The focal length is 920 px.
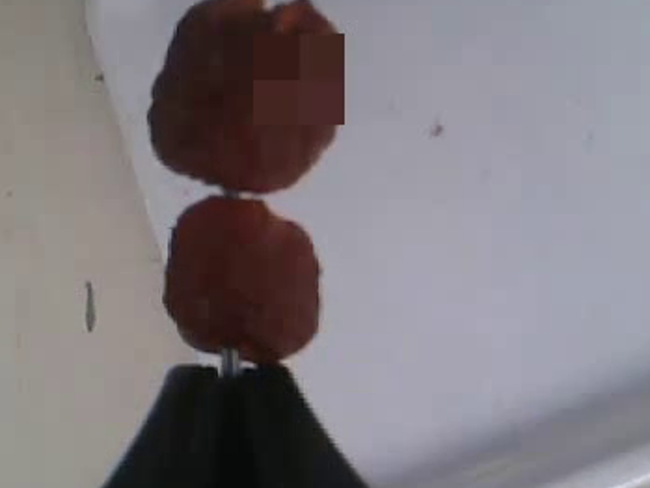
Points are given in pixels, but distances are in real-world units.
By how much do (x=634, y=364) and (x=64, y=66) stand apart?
0.176 metres

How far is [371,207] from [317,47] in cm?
12.5

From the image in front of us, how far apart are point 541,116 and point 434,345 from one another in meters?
0.061

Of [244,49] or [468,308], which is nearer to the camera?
[244,49]

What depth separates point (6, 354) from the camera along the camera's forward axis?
0.807 ft

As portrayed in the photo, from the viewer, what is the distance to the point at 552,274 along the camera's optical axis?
0.217m

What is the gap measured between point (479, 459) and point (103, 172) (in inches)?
4.96

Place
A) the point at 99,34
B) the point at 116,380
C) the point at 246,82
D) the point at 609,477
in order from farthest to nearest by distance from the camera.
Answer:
the point at 99,34, the point at 116,380, the point at 609,477, the point at 246,82

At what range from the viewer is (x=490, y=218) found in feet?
0.734

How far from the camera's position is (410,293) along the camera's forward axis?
0.733 ft

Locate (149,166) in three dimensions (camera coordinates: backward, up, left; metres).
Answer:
(-0.252, 0.021, 0.049)

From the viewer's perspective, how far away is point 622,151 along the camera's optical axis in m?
0.221

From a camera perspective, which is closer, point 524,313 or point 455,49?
point 524,313

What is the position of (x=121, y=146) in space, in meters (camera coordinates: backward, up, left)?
(-0.257, 0.028, 0.058)

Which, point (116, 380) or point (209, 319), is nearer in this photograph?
point (209, 319)

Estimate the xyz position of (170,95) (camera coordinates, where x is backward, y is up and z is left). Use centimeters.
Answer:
(-10.8, 1.8, 1.9)

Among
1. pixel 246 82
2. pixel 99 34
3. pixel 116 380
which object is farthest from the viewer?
pixel 99 34

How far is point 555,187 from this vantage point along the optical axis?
22.2 cm

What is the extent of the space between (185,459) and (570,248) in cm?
14.5

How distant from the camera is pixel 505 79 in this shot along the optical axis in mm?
233

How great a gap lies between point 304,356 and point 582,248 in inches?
2.69

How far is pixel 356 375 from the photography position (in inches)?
8.68

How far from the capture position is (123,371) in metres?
0.236
